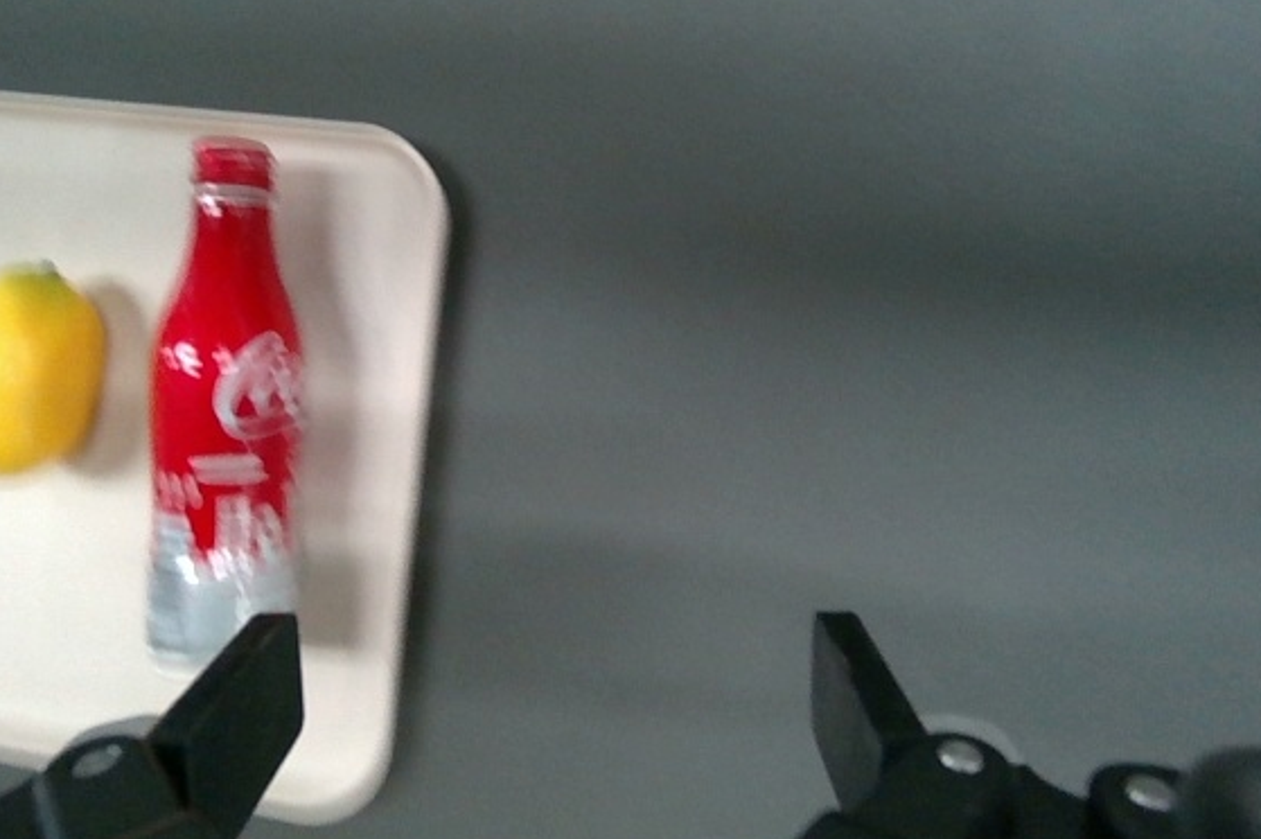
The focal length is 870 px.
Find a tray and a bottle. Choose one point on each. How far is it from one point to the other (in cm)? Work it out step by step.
Tray: at (7, 583), depth ≈ 36.2 cm
Bottle: at (226, 380), depth ≈ 30.7 cm
Difference in the image plane ≈ 14.7 cm
Depth difference = 36.2 - 30.7 = 5.5 cm
Distance = √(difference in the image plane² + depth difference²) = √(14.7² + 5.5²) = 15.7 cm
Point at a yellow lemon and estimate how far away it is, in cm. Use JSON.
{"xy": [21, 357], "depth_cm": 31.4}
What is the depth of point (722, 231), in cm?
33.6
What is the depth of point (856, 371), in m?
0.329
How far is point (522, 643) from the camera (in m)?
0.340
